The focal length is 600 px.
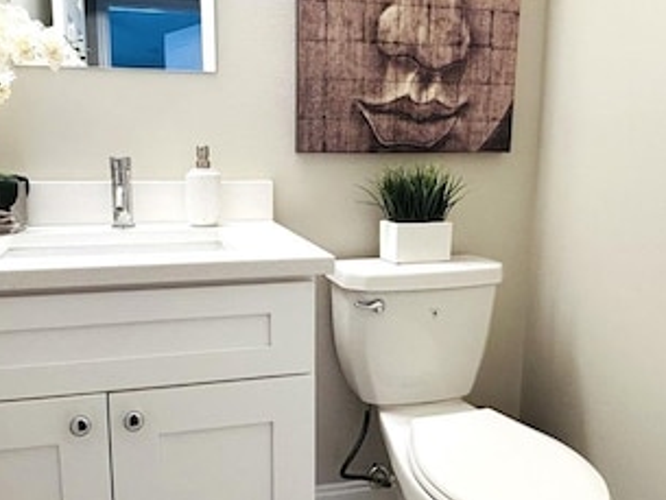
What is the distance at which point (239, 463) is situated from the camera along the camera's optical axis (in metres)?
1.03

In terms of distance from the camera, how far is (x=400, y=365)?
1.40 m

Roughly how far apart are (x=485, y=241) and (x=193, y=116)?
2.87 feet

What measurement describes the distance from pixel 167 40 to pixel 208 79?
130 millimetres

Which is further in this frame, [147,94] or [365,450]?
[365,450]

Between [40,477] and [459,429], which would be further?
[459,429]

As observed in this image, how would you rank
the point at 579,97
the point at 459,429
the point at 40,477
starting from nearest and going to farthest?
the point at 40,477
the point at 459,429
the point at 579,97

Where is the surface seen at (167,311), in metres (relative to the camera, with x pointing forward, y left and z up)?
(0.95, 0.27, -0.10)

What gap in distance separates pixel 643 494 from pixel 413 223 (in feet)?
2.58

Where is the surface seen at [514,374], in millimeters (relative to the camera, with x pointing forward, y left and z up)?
(1809, -528, -368)

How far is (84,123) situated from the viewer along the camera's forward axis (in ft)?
4.44

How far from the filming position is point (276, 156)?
4.94 feet

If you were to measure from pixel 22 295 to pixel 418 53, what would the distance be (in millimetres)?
1116

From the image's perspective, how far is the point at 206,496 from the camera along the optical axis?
3.33 feet

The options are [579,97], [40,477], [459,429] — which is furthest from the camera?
[579,97]

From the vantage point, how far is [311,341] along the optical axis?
1.05 metres

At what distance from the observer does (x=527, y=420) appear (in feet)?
5.92

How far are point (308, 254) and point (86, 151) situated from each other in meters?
0.68

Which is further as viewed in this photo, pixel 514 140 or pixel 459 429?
pixel 514 140

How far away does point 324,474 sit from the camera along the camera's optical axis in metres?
1.66

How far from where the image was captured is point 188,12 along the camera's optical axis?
1389 millimetres

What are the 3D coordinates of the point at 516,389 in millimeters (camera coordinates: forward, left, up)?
(1819, -537, -415)

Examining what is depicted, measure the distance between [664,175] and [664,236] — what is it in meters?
0.13
